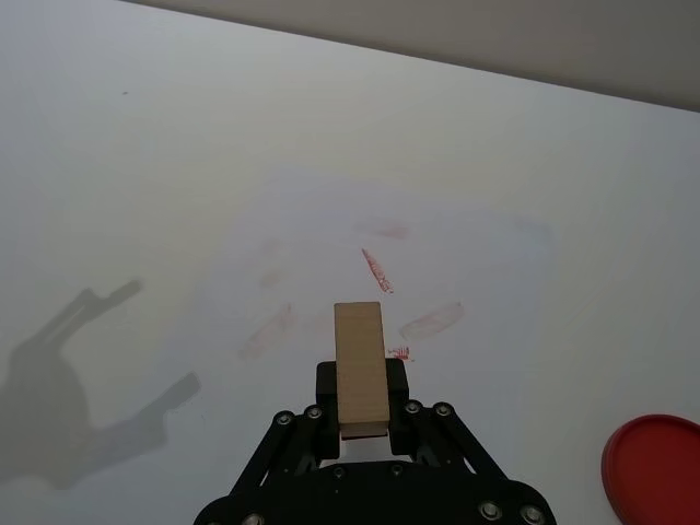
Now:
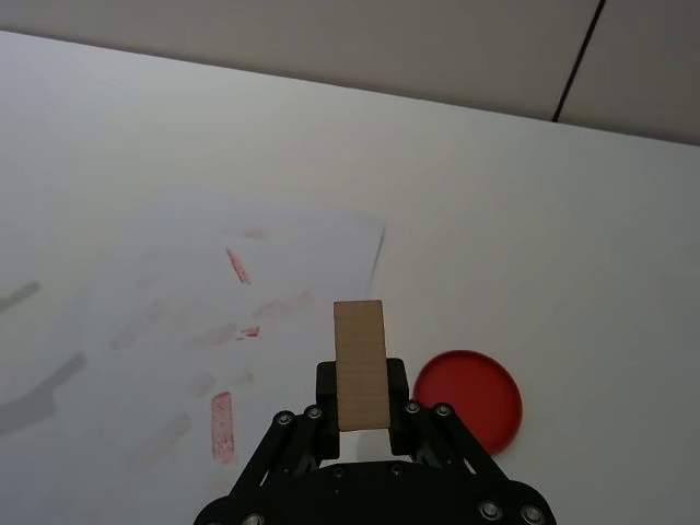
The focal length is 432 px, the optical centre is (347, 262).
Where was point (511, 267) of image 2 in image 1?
out of view
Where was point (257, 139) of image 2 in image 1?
[382, 116]
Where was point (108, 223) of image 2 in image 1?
[217, 209]
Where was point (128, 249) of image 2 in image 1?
[241, 242]
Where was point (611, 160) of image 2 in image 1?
out of view
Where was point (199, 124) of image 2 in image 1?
[312, 96]
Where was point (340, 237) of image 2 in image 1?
[497, 243]
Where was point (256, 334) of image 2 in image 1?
[406, 356]
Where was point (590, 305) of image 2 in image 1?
out of view
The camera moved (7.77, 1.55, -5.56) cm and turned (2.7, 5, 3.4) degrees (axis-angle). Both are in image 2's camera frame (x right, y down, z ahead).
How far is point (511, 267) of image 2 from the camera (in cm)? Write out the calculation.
Match in image 1: out of view, so can't triangulate
Depth by eye ≈ 32.5 cm
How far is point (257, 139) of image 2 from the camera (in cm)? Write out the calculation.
Match in image 1: (382, 116)
Lens distortion: small
With the camera's turn undone = (382, 116) rotated by (-2.7, -5, -3.4) degrees = (336, 138)
Parallax in x = 336 − 257 = 79 px
Pixels from centre = 336 − 347 = -11 px
Depth = (focal length × move right − pixels from centre × move ahead) / parallax = (432 × 7.77 − (-11) × (-5.56)) / 79 = (3356.64 − 61.16) / 79 = 3295.48 / 79 = 41.7 cm
